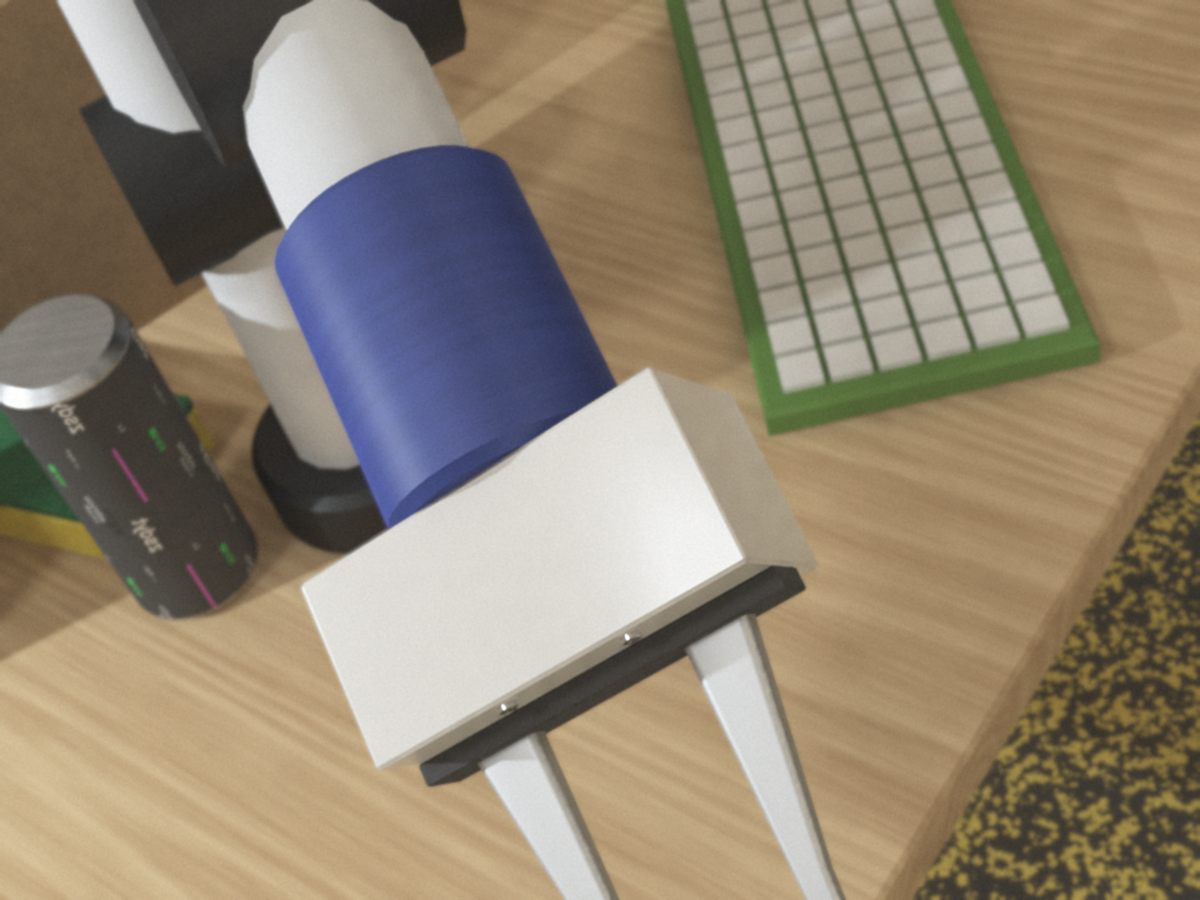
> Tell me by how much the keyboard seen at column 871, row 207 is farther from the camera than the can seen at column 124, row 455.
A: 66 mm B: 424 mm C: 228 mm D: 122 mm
D
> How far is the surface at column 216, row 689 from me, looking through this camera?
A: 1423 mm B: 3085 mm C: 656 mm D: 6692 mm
C
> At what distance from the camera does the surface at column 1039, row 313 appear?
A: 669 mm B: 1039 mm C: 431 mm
A
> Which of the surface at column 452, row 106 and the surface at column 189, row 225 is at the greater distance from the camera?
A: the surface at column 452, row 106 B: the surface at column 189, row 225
A
